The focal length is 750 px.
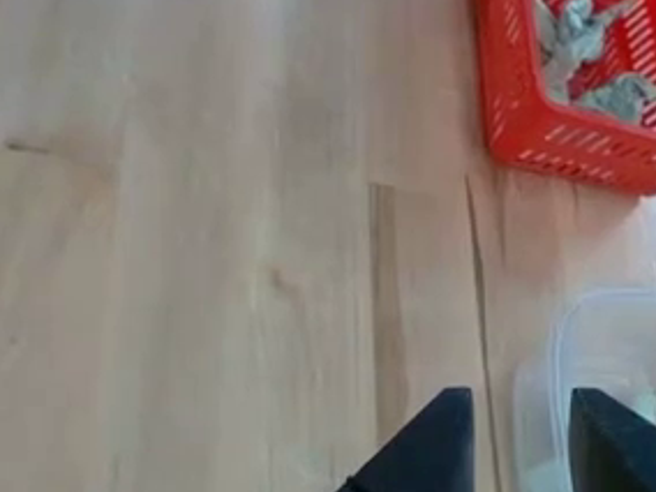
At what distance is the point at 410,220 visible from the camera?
29.4 cm

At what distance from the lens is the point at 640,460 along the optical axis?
76 millimetres

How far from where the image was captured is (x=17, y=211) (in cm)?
24.9

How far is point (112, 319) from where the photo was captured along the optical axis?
0.242m

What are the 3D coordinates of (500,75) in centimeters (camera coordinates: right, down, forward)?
(7.2, -7.1, 31.3)

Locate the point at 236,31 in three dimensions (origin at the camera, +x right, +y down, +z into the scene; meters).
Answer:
(-0.033, -0.082, 0.309)

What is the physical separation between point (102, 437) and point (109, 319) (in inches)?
1.42

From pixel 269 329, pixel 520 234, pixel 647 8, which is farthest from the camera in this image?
pixel 647 8

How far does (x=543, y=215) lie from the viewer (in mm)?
318

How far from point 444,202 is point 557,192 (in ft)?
0.195

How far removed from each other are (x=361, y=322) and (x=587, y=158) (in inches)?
4.84

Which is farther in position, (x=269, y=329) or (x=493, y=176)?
(x=493, y=176)

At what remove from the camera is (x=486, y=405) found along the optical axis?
0.877 ft

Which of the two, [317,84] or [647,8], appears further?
[647,8]

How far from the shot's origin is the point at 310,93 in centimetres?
30.6

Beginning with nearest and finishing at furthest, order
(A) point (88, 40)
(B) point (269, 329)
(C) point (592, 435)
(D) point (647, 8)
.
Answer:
(C) point (592, 435)
(B) point (269, 329)
(A) point (88, 40)
(D) point (647, 8)

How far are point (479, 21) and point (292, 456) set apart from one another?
221mm

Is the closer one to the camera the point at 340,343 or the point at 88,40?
the point at 340,343

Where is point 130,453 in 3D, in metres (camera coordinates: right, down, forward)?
(-0.055, 0.060, 0.226)

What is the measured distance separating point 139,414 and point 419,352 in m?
0.096

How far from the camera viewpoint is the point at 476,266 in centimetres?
29.4

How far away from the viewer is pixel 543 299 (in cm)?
29.8

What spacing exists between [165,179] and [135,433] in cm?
8.7
